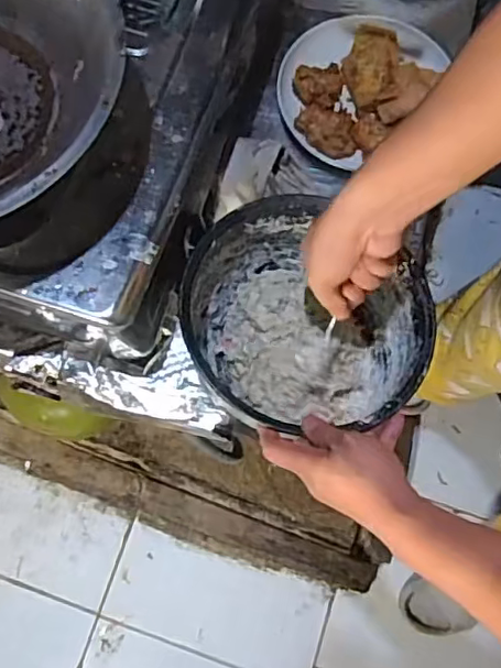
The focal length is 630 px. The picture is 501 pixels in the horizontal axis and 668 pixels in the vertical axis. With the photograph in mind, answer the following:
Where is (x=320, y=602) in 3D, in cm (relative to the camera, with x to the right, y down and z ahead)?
(13.3, 51.2, 122.1)

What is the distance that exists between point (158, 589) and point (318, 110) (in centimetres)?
90.9

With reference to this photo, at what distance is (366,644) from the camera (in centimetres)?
120.4

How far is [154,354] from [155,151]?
225mm

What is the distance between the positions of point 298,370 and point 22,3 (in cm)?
41.3

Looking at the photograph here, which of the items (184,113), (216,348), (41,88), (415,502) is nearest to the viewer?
(415,502)

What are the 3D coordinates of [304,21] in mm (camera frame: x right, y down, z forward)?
(74, -431, 876)

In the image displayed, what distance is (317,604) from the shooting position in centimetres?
122.0

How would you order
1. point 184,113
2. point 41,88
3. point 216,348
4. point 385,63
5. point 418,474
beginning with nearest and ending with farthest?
point 41,88, point 184,113, point 216,348, point 385,63, point 418,474

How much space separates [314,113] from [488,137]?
1.309 ft

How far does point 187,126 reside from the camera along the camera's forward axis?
605 mm

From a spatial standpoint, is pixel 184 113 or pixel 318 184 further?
pixel 318 184

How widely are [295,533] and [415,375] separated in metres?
0.732

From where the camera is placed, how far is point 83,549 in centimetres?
121.2

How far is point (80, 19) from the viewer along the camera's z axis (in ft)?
1.716

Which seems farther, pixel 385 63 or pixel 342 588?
pixel 342 588

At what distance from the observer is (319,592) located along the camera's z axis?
4.031 ft

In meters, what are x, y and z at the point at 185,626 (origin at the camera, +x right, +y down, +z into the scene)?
(-0.122, 0.549, 1.189)

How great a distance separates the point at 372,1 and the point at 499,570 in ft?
2.532

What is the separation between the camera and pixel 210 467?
1.264 meters

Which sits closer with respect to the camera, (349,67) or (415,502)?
(415,502)

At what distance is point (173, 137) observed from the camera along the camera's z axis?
59.8cm

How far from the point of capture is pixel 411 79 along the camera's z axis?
762 mm
